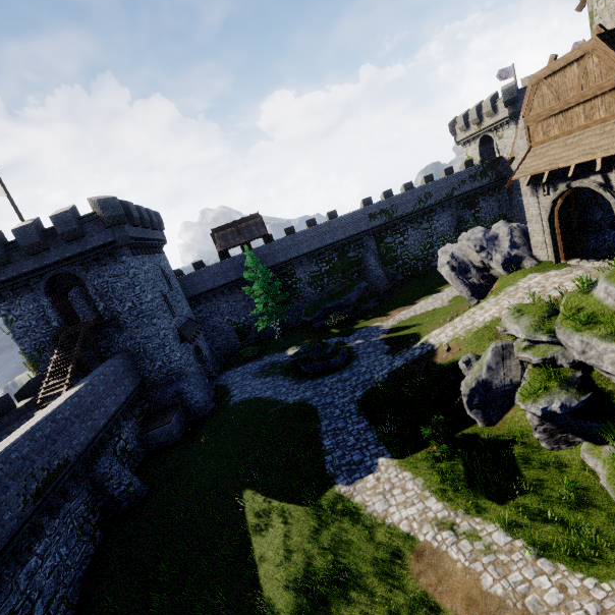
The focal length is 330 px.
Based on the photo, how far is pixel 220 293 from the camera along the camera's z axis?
3858cm

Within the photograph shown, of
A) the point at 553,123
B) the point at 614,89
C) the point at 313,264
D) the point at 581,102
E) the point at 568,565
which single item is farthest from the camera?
the point at 313,264

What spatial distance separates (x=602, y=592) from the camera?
305 inches

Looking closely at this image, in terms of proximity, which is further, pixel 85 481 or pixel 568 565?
pixel 85 481

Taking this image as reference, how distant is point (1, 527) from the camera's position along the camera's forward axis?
11062 mm

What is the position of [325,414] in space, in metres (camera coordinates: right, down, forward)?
(1.03, 6.23, 18.83)

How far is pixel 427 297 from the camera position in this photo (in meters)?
32.3

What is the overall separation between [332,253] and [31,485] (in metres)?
33.2

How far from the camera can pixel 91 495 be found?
52.9 ft

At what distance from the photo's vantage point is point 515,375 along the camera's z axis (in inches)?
526

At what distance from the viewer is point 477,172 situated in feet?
132

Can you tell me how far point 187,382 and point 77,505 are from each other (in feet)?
35.1

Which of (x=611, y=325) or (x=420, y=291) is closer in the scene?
(x=611, y=325)

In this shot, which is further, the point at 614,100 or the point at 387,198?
the point at 387,198

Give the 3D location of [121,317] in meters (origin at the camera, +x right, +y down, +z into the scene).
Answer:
(-13.72, 0.72, 23.91)

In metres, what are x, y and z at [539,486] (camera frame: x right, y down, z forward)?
(7.54, 5.82, 10.62)

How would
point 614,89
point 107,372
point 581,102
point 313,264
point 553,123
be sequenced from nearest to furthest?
point 614,89 → point 581,102 → point 553,123 → point 107,372 → point 313,264

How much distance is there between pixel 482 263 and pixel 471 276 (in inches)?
38.9

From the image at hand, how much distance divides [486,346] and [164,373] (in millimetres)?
22070

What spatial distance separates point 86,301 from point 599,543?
36.5 m

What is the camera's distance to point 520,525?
382 inches

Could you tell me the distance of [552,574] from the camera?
8377 mm

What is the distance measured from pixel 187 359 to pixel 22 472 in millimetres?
14507
